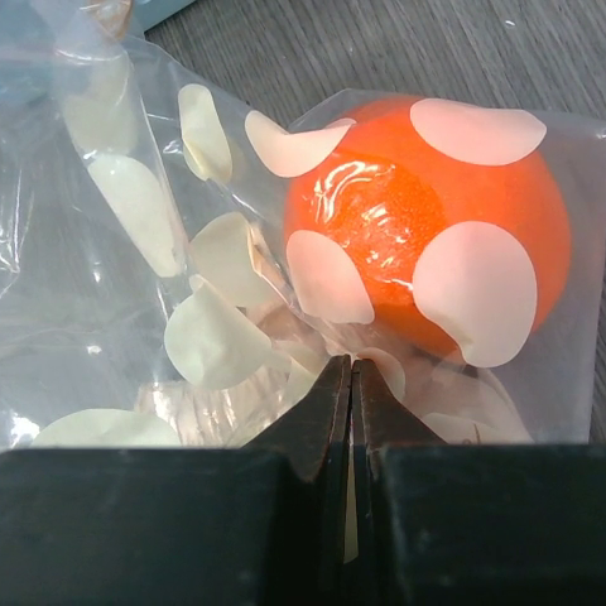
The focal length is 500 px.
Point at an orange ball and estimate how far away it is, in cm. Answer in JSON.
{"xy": [385, 192], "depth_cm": 10.3}
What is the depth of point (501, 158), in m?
0.10
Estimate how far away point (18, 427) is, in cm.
26.0
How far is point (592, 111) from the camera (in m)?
0.16
